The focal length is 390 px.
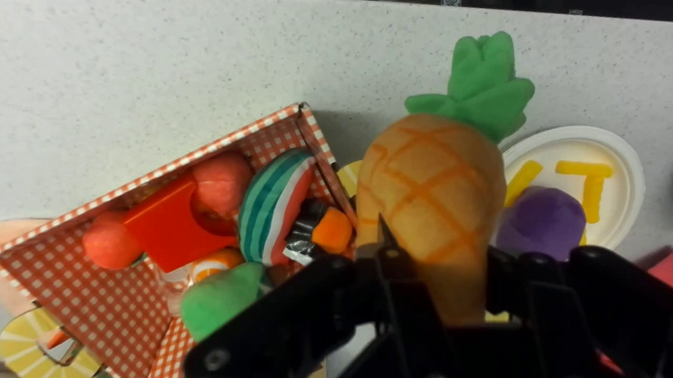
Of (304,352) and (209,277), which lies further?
(209,277)

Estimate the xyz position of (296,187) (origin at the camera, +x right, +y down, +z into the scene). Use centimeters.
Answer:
(-3.6, -0.2, 32.8)

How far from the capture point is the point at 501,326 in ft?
0.30

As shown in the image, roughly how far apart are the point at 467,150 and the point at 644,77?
12.75 inches

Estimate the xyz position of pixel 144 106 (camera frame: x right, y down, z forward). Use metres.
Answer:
(-0.174, -0.075, 0.346)

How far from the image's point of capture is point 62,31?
1.047ft

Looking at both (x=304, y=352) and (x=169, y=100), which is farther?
(x=169, y=100)

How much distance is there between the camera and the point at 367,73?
342mm

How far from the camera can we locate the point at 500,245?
37.1cm

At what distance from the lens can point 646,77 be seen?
0.35m

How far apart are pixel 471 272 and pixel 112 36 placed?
0.34m

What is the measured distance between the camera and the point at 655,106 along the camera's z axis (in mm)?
363

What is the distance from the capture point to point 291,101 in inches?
13.77

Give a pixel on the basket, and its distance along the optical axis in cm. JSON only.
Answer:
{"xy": [121, 304], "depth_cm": 37.9}

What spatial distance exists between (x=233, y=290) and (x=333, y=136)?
0.539 ft

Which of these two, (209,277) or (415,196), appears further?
(209,277)

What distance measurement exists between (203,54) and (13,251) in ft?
0.71

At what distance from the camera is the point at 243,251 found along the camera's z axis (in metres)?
0.35
